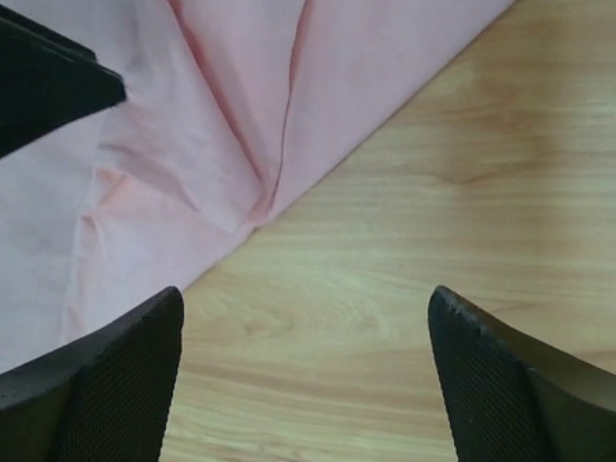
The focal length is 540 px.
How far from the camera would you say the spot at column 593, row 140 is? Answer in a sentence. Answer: From the lens, the spot at column 593, row 140 is about 22.2 cm away.
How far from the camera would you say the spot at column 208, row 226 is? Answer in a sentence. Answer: From the lens, the spot at column 208, row 226 is about 30.9 cm away.
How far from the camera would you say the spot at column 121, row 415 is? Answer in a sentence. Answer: From the lens, the spot at column 121, row 415 is about 10.1 cm away.
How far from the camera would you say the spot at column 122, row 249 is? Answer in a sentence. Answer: From the lens, the spot at column 122, row 249 is about 34.0 cm away.
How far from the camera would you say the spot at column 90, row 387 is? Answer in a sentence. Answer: From the lens, the spot at column 90, row 387 is about 8.8 cm away.
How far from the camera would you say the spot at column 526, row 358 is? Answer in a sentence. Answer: From the lens, the spot at column 526, row 358 is about 9.3 cm away.
